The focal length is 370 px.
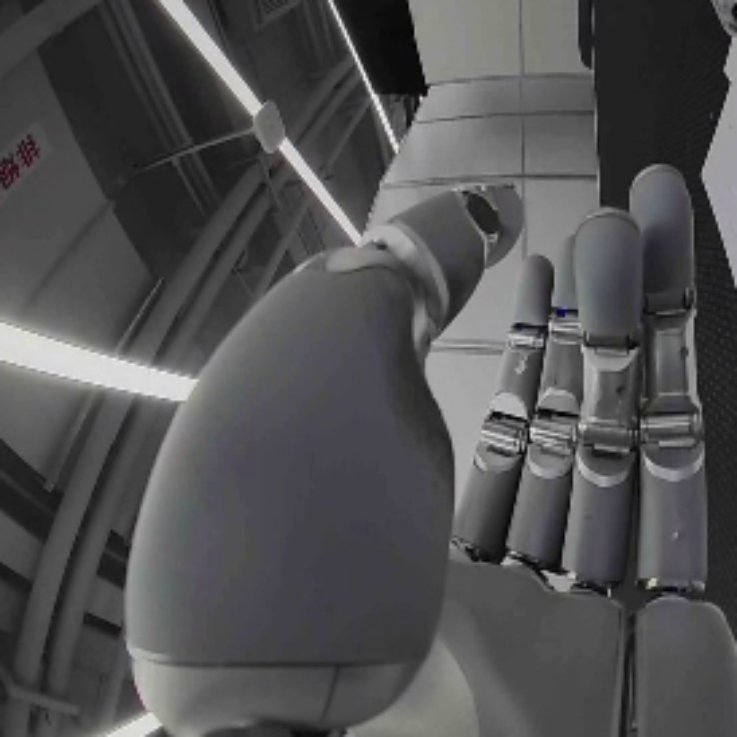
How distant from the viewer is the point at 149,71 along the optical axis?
224.8cm

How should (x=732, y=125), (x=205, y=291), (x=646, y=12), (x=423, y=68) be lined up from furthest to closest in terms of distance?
(x=205, y=291)
(x=423, y=68)
(x=646, y=12)
(x=732, y=125)

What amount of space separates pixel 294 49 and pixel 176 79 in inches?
73.49

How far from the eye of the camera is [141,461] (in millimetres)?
2052

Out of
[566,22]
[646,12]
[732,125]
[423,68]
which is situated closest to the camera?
[732,125]

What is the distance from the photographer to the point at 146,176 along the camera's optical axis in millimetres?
2466

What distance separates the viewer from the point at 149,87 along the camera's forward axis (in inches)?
91.88

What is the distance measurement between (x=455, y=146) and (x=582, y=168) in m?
0.865

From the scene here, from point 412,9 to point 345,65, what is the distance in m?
3.093

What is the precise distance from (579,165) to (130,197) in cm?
302.2

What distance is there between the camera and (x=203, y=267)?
245.5cm

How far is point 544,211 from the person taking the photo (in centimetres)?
161.3

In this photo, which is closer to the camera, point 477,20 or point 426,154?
point 477,20

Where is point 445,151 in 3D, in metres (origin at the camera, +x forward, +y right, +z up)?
(2.215, 0.478, 1.146)

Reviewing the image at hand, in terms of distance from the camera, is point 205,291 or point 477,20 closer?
point 477,20

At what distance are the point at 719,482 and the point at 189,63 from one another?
356.3cm

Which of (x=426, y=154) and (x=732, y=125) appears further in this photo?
(x=426, y=154)

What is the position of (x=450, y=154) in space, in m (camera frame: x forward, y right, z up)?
(2.181, 0.507, 1.115)

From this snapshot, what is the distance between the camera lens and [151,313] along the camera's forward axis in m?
2.172

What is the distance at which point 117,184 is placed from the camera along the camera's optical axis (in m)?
2.242

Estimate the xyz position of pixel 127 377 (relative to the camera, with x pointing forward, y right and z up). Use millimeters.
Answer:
(1356, -990, -39)

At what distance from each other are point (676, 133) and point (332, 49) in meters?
4.882

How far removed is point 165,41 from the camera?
233.1 cm
